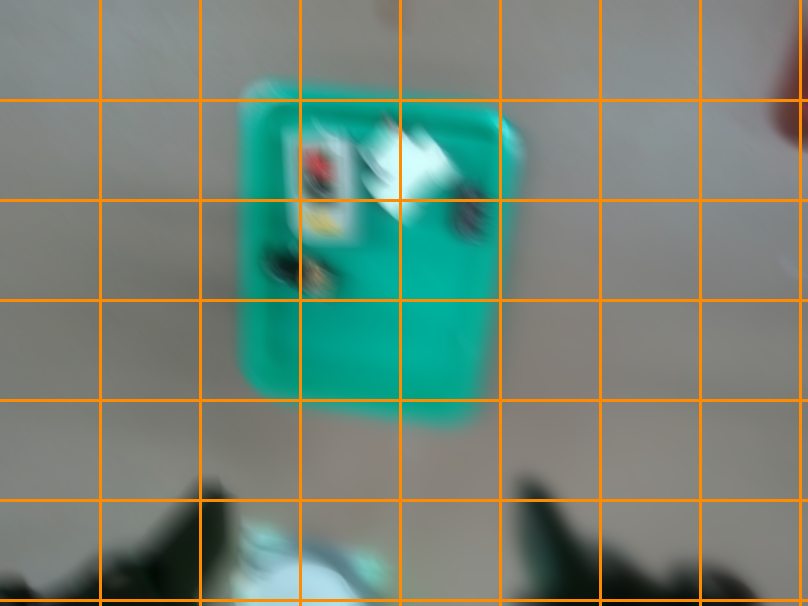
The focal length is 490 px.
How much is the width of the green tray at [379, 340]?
26.6 cm

